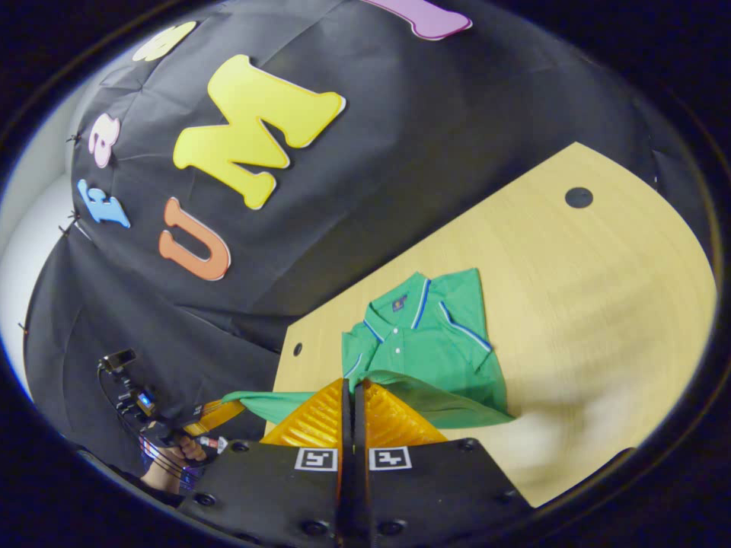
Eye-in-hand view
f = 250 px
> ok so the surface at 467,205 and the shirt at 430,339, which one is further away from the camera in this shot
The surface at 467,205
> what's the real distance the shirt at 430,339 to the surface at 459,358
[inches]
3.0 inches
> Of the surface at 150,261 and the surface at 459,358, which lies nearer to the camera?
The surface at 459,358
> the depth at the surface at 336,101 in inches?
12.9 inches
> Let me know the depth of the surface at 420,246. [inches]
22.6 inches
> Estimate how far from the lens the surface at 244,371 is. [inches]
36.5 inches
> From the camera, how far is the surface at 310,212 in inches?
20.6 inches
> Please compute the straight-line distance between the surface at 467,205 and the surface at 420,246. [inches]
6.3 inches
